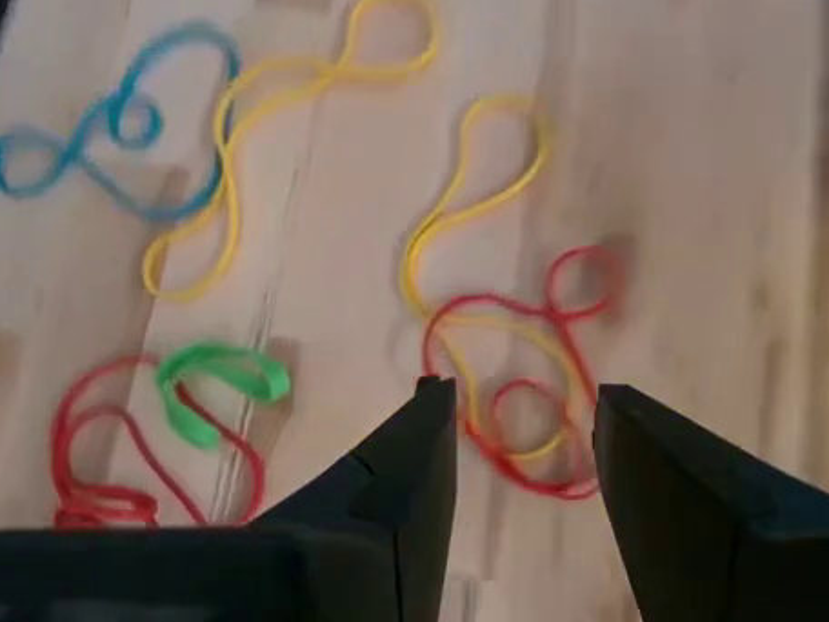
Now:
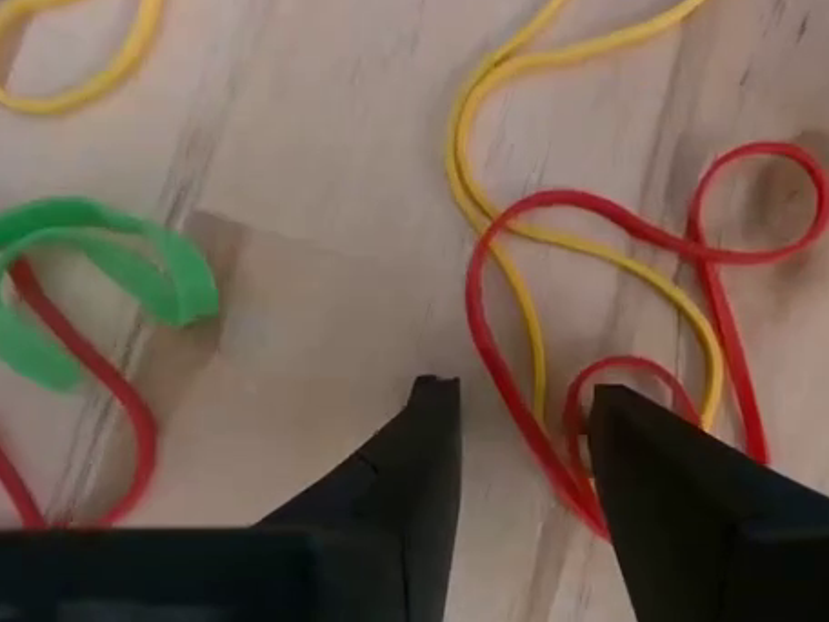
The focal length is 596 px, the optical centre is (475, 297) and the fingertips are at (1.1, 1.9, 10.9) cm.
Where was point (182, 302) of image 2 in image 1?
[272, 388]
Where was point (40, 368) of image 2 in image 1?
[199, 436]
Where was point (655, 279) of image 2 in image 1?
[532, 336]
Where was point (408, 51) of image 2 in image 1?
[372, 228]
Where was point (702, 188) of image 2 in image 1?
[550, 278]
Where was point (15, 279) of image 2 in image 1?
[178, 393]
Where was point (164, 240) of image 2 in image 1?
[256, 356]
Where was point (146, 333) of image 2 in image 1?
[251, 412]
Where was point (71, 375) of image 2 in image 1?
[214, 439]
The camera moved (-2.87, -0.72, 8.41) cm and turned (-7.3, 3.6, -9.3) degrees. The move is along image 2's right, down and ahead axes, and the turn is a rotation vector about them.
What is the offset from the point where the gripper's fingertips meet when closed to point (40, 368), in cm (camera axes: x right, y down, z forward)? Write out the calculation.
In image 1: (199, 436)
Lens distortion: small
Without the rotation = (199, 436) rotated by (7.3, -3.6, 9.3) degrees = (144, 312)
Shift in x = 144 - 40 = 104 px
Pixels from centre = 144 - 475 = -331 px
Depth = (focal length × move right - pixels from centre × move ahead) / shift = (596 × (-2.87) - (-331) × 8.41) / 104 = (-1710.52 - (-2783.71)) / 104 = 1073.19 / 104 = 10.3 cm
Right of the camera = (x - centre x) × depth / focal length = (40 - 475) × 10.3 / 596 = -7.5 cm
Down from the camera = (y - centre y) × depth / focal length = (368 - 297) × 10.3 / 596 = 1.2 cm
From the fingertips = (right, down, depth) - fingertips = (-7.5, 1.2, 10.3) - (1.1, 1.9, 10.9) = (-8.6, -0.7, -0.6) cm
Between the fingers? no
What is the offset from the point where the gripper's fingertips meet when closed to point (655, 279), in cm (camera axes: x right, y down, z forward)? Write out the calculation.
In image 1: (532, 336)
Lens distortion: small
Without the rotation = (532, 336) rotated by (7.3, -3.6, 9.3) degrees = (494, 266)
Shift in x = 494 - 655 = -161 px
Pixels from centre = 494 - 475 = 19 px
Depth = (focal length × move right - pixels from centre × move ahead) / shift = (596 × (-2.87) - 19 × 8.41) / (-161) = (-1710.52 - 159.79) / (-161) = -1870.31 / (-161) = 11.6 cm
Right of the camera = (x - centre x) × depth / focal length = (655 - 475) × 11.6 / 596 = 3.5 cm
Down from the camera = (y - centre y) × depth / focal length = (279 - 297) × 11.6 / 596 = -0.4 cm
From the fingertips = (right, down, depth) - fingertips = (3.5, -0.4, 11.6) - (1.1, 1.9, 10.9) = (2.4, -2.3, 0.7) cm
Between the fingers? no
